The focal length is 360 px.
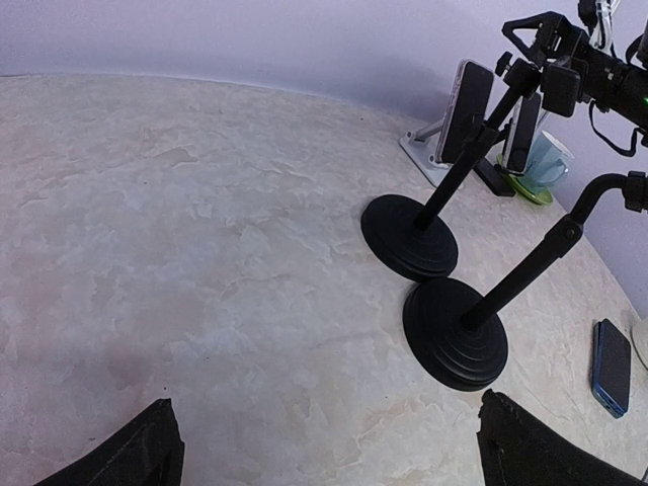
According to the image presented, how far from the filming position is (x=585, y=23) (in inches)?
10.96

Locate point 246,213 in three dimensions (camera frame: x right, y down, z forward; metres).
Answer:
(-0.070, -0.027, 0.313)

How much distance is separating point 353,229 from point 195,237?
0.153 m

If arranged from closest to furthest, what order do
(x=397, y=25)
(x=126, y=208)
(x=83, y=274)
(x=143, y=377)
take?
(x=143, y=377) < (x=83, y=274) < (x=126, y=208) < (x=397, y=25)

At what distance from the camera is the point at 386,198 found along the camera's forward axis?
37.8 centimetres

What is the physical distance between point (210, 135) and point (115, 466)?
364 mm

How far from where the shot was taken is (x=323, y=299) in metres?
0.281

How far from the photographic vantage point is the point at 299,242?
1.024ft

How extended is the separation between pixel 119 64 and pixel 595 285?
33.47 inches

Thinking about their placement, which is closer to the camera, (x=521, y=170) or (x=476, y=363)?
(x=476, y=363)

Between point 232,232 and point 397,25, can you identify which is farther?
point 397,25

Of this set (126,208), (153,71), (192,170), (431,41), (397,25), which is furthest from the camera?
(431,41)

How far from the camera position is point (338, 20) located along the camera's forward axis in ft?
1.577

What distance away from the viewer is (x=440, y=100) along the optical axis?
669 mm

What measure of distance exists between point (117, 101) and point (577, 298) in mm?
685

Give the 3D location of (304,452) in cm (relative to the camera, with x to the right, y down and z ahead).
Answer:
(-1.3, 12.8, 19.4)

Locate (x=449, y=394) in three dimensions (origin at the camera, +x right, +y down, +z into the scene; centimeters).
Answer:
(9.9, 12.1, 25.8)

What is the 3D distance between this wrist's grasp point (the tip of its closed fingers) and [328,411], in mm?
137

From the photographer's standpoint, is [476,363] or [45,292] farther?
[476,363]

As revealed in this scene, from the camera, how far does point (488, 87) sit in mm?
435

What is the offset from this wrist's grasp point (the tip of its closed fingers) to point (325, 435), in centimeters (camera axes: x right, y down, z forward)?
(-0.1, 7.2, 11.1)

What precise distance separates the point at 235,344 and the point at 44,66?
49.3cm

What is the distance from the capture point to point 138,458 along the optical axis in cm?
6.8

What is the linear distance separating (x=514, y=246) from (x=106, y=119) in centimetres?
54.5

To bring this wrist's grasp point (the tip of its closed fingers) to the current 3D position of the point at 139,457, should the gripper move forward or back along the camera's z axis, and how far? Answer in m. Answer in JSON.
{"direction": "back", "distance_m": 0.025}

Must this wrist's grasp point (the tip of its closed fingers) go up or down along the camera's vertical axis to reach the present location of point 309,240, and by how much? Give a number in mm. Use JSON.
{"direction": "up", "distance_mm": 53}

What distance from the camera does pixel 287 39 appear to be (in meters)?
0.483
